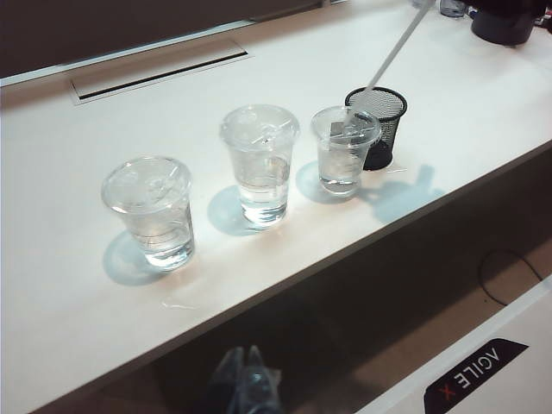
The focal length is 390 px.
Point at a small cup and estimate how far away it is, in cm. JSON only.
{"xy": [147, 190], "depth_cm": 42.9}
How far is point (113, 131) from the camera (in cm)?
71.0
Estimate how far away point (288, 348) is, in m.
1.17
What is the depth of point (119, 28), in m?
0.86
